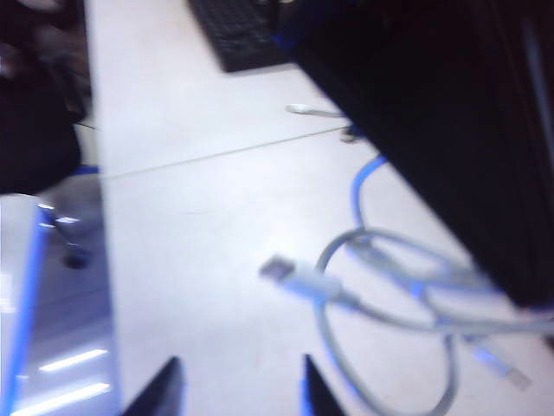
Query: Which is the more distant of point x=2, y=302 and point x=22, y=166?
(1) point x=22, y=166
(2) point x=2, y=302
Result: 1
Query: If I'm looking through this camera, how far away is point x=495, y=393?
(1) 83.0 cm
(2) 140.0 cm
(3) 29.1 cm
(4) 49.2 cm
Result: 3
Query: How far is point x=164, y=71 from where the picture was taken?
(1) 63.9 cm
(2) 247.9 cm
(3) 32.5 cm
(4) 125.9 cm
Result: 1
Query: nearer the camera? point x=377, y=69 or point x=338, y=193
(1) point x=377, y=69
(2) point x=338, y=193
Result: 1
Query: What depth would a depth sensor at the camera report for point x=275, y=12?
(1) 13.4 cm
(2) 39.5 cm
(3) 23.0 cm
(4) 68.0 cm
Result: 4
